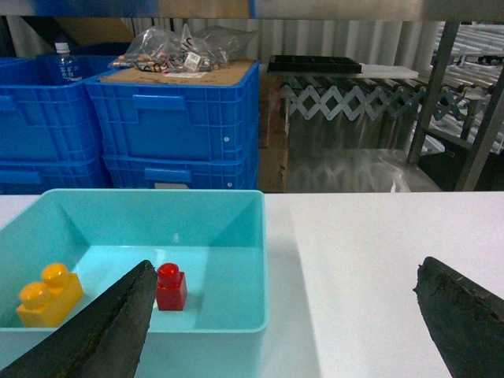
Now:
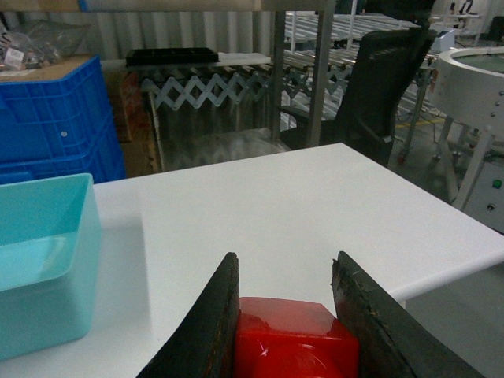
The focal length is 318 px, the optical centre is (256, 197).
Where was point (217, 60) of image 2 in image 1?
[360, 71]
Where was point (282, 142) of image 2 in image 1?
[420, 168]
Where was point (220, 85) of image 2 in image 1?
[358, 98]
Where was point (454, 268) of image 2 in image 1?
out of view
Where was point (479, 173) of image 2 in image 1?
out of view
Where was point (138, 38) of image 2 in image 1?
[279, 44]
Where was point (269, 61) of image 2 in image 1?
[417, 76]
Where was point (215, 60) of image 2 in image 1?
[357, 71]
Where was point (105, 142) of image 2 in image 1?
[251, 149]
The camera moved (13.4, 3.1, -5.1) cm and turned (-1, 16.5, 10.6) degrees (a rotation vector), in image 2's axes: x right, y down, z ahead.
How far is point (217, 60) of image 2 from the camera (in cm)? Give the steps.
Match in image 1: (360, 71)
Lens distortion: small
Corrected for the turn = (360, 71) rotated by (1, -16.5, -10.6) degrees = (242, 61)
Parallax in x = 242 − 217 = 25 px
Pixels from centre = 242 − 256 = -14 px
Depth = (focal length × move right − pixels from centre × move ahead) ÷ parallax = (318 × 13.4 − (-14) × (-5.1)) ÷ 25 = (4261.2 − 71.4) ÷ 25 = 4189.8 ÷ 25 = 167.6 cm
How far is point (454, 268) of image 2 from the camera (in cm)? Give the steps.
Match in image 1: out of view, so can't triangulate
Depth ≈ 47.7 cm
